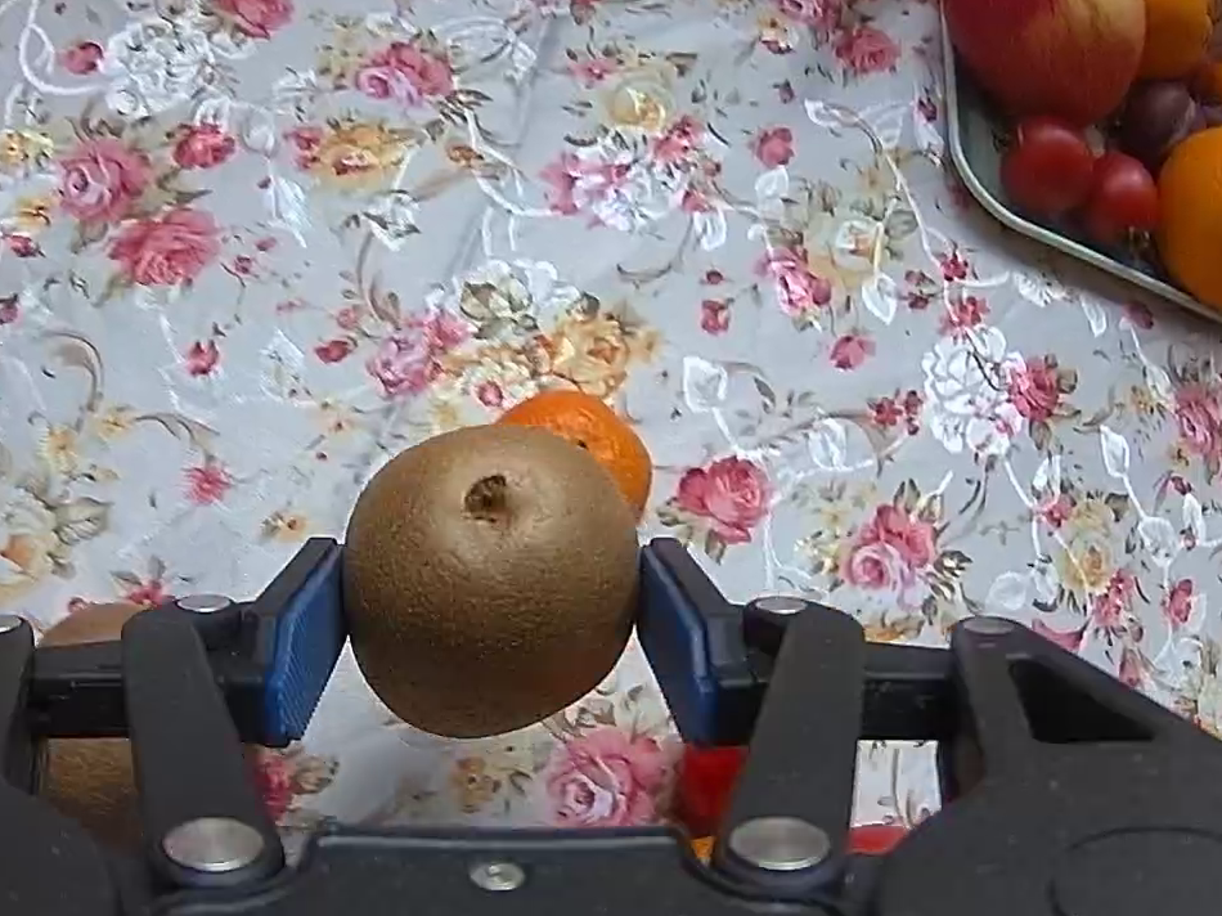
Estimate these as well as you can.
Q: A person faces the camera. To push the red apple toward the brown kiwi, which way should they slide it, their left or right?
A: Right.
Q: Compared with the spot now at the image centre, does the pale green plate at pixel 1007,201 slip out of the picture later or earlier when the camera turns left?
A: Earlier.
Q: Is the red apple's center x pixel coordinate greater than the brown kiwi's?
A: Yes.
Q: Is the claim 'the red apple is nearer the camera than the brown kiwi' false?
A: Yes.
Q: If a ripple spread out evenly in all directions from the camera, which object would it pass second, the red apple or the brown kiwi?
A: The red apple.
